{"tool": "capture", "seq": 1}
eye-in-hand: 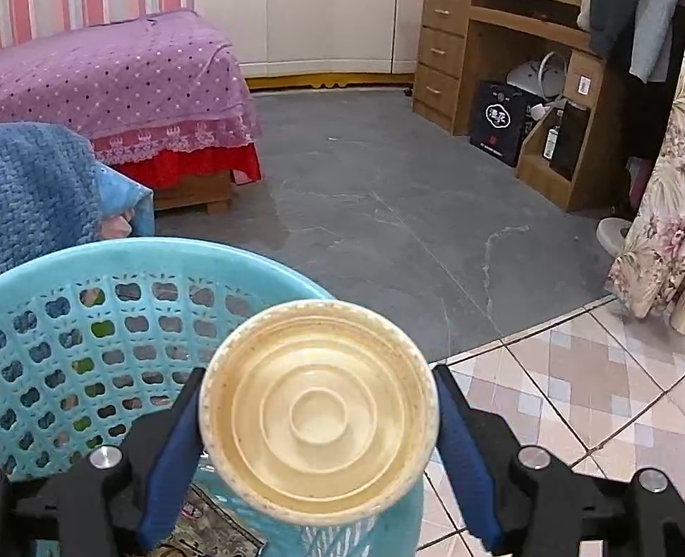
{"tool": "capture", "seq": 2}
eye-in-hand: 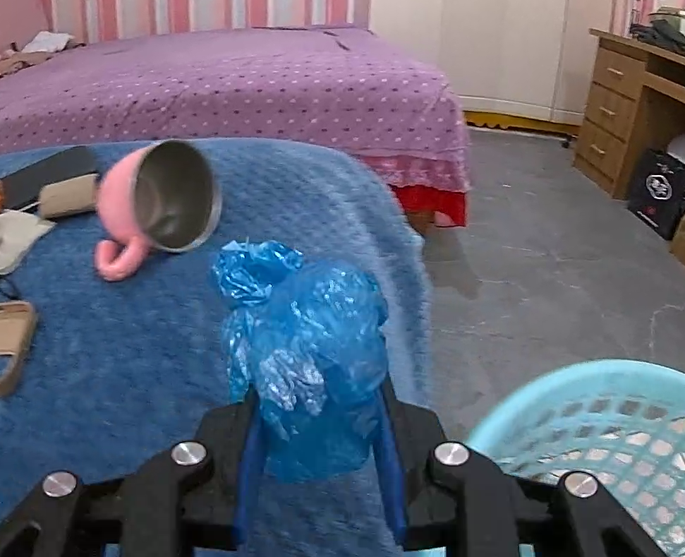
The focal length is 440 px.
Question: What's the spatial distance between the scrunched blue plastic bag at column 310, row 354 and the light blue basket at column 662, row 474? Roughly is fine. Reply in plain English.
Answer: Estimated: 1 foot.

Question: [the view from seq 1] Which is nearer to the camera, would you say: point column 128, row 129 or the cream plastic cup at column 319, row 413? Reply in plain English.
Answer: Should be the cream plastic cup at column 319, row 413.

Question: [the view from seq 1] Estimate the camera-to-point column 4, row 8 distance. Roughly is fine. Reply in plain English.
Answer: The depth is 6 feet.

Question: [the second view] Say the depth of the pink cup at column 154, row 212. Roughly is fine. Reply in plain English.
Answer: The camera is 1 foot from the pink cup at column 154, row 212.

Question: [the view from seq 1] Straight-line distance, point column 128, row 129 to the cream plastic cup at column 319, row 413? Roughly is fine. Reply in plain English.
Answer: Looks like 3 feet.

